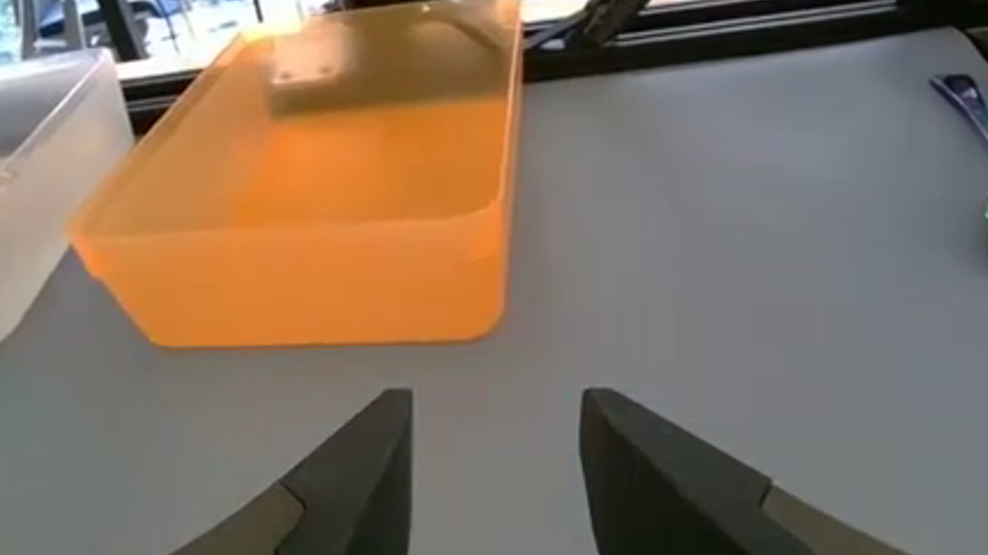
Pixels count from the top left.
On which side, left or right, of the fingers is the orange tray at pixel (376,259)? left
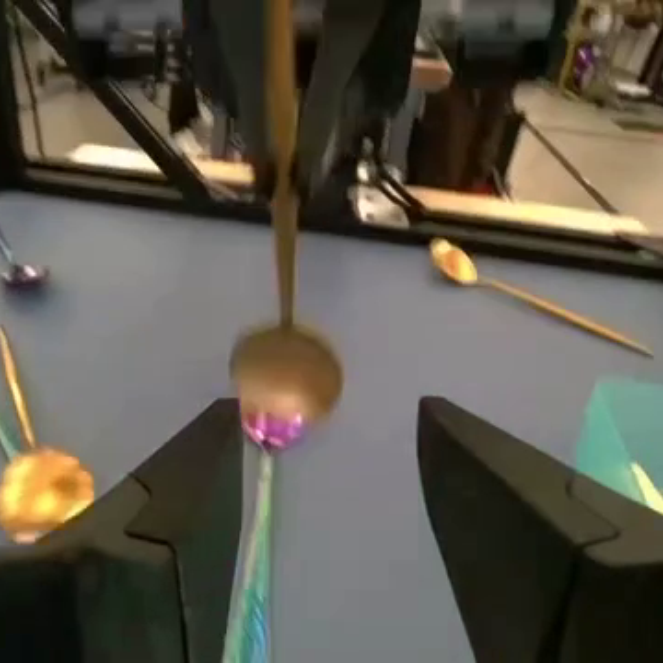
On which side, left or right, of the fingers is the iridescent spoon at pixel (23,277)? left
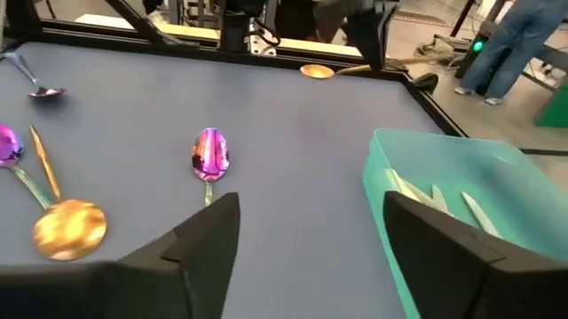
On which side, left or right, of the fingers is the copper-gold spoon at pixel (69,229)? left
